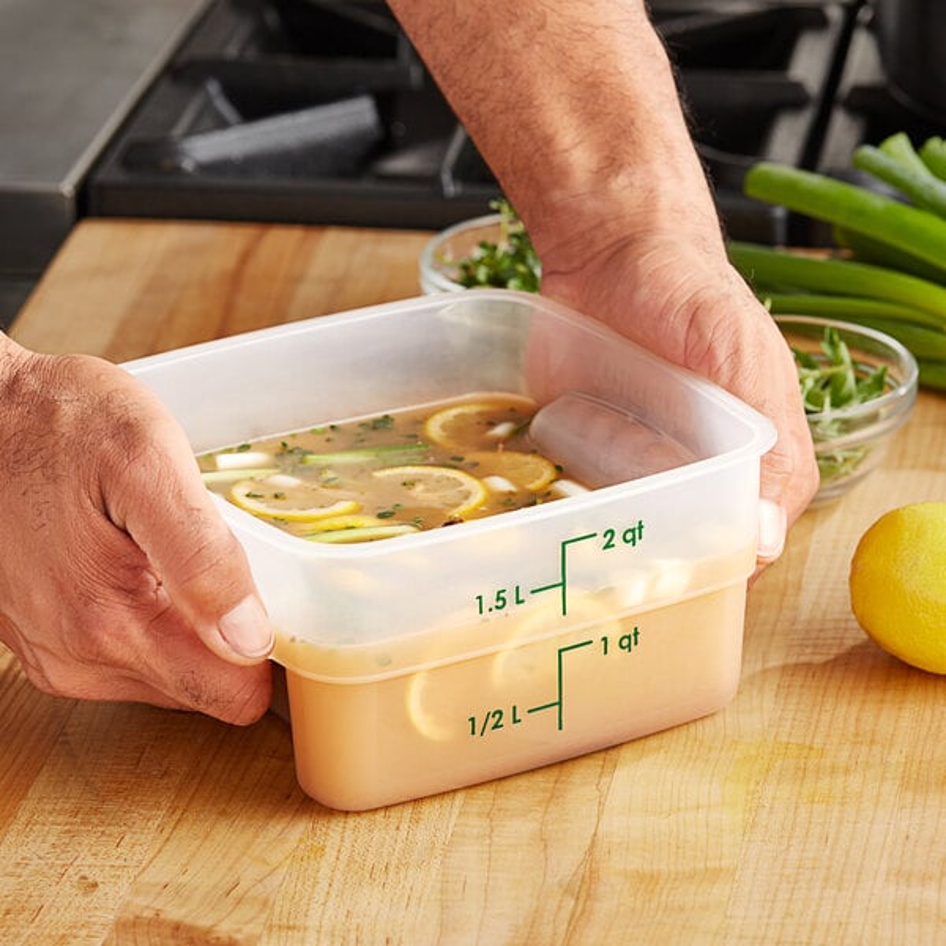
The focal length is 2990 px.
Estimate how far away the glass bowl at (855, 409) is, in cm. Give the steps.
Endpoints: (817, 317), (817, 504)
Physical size ≈ 7.5 cm
Size in pixels = 504 − 317 = 187 px
Depth = focal length × physical size / size in pixels = 2990 × 7.5 / 187 = 119.9 cm
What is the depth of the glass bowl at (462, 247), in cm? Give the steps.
Endpoints: (487, 215), (430, 295)
Physical size ≈ 4.5 cm
Size in pixels = √((487 − 430)² + (295 − 215)²) = 98 px
Depth = focal length × physical size / size in pixels = 2990 × 4.5 / 98 = 137.3 cm
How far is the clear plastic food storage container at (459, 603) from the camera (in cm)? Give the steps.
Endpoints: (246, 559), (773, 428)
Physical size ≈ 18.1 cm
Size in pixels = √((773 − 246)² + (559 − 428)²) = 543 px
Depth = focal length × physical size / size in pixels = 2990 × 18.1 / 543 = 99.7 cm
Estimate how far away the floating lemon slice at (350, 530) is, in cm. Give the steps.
Endpoints: (297, 536), (412, 523)
Physical size ≈ 4.0 cm
Size in pixels = √((412 − 297)² + (536 − 523)²) = 116 px
Depth = focal length × physical size / size in pixels = 2990 × 4.0 / 116 = 103.1 cm
